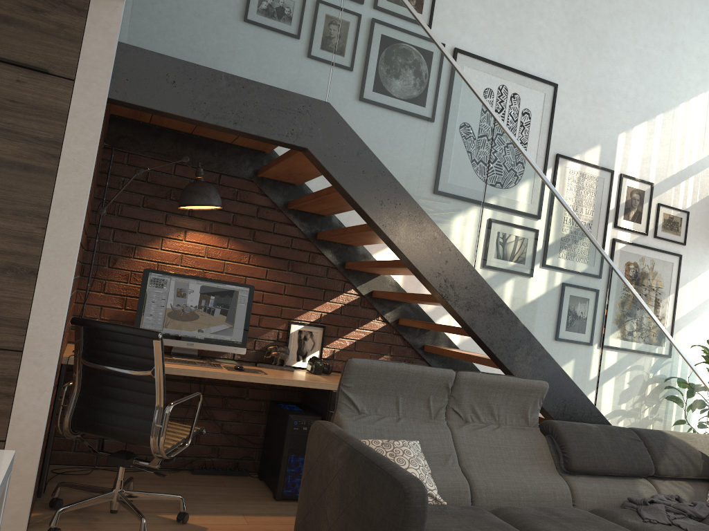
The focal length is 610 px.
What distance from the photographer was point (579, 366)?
3895mm

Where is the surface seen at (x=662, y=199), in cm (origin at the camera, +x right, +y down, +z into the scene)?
(290, -62, 578)

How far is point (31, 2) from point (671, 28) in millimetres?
5593

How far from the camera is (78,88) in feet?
8.52

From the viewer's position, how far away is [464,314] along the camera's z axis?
11.5ft

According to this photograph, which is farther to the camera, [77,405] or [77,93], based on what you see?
[77,405]

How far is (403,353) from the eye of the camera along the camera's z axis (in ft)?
15.5

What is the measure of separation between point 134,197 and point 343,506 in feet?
8.03

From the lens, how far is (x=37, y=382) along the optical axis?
253 cm

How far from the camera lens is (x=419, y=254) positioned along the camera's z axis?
134 inches

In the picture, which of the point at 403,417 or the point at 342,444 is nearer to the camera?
the point at 342,444

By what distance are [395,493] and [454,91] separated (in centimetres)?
231

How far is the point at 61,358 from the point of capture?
3.16m

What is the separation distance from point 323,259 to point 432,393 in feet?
4.99

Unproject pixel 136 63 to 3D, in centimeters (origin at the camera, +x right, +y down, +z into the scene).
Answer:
(-101, -93, 283)

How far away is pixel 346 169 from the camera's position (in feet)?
10.6

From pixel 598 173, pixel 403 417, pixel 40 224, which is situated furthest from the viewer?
pixel 598 173

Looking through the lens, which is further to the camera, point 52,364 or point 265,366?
point 265,366

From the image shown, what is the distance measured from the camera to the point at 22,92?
2515 mm

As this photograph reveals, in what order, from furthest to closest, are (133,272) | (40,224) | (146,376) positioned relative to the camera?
(133,272) > (146,376) > (40,224)

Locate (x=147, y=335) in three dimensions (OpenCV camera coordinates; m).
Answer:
(-0.93, 0.32, 2.77)

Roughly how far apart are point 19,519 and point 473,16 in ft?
15.0

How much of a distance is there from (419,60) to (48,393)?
2529mm
